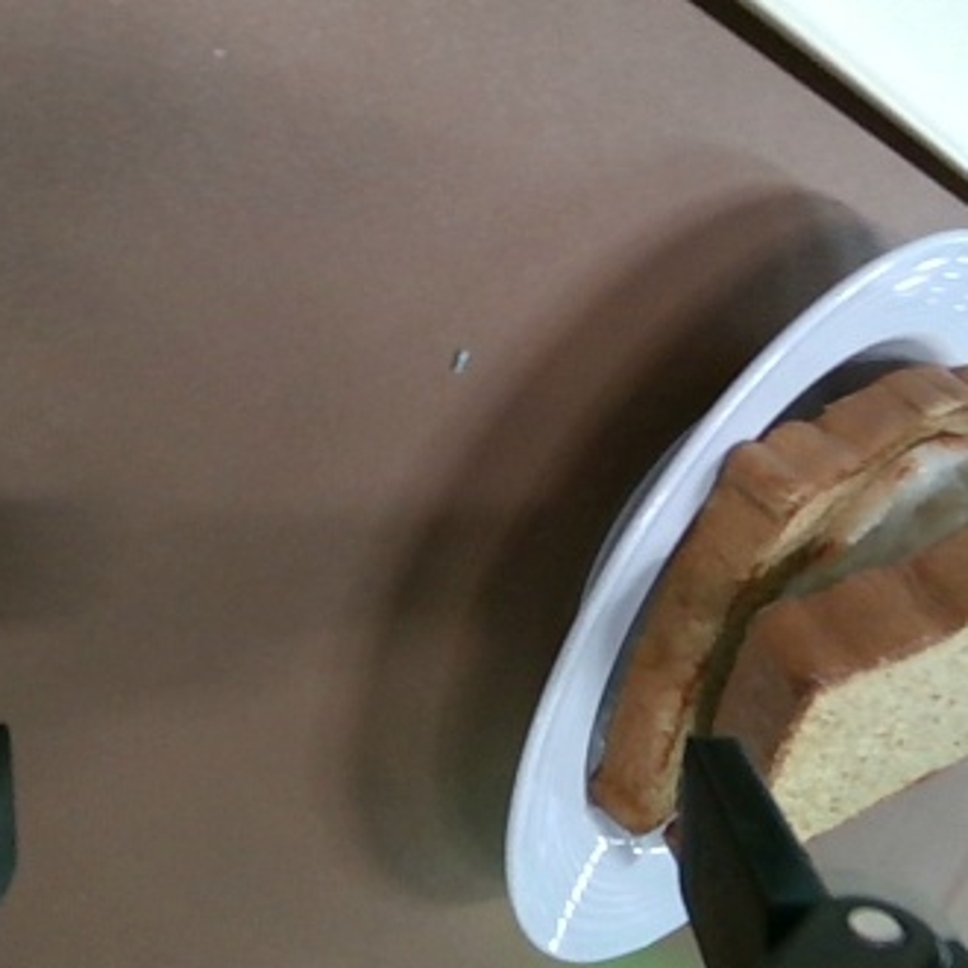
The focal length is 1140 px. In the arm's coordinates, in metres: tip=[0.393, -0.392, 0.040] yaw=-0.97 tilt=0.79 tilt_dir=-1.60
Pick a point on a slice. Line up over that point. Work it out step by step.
Slice: pixel (875, 679)
Spot straight below the gripper: (170, 611)
Error right in the image ≈ 0.118 m
Error up in the image ≈ -0.038 m
Image right, in the arm's axes = (cos(yaw), sin(yaw)) = (cos(-0.97), sin(-0.97)) = (0.565, -0.825)
Image up, in the arm's axes = (-sin(yaw), cos(yaw)) = (0.825, 0.565)
Move = error right × image right + error up × image up = 0.118 × (0.565, -0.825) + (-0.038) × (0.825, 0.565) = (0.035, -0.119) m
Goal = tip + move = (0.393, -0.392) + (0.035, -0.119) = (0.428, -0.511) m
Distance to move = √(0.035² + (-0.119)²) = 0.124 m
Lined up to begin with (within 0.02 m)? 0.124 ≥ 0.02, so no
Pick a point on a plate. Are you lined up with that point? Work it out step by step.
Plate: pixel (948, 297)
Spot straight below the gripper: (170, 611)
Error right in the image ≈ 0.196 m
Error up in the image ≈ 0.010 m
Image right, in the arm's axes = (cos(yaw), sin(yaw)) = (cos(-0.97), sin(-0.97)) = (0.565, -0.825)
Image up, in the arm's axes = (-sin(yaw), cos(yaw)) = (0.825, 0.565)
Move = error right × image right + error up × image up = 0.196 × (0.565, -0.825) + 0.010 × (0.825, 0.565) = (0.119, -0.156) m
Goal = tip + move = (0.393, -0.392) + (0.119, -0.156) = (0.512, -0.548) m
Distance to move = √(0.119² + (-0.156)²) = 0.196 m
Lined up (within 0.02 m)? 0.196 ≥ 0.02, so no
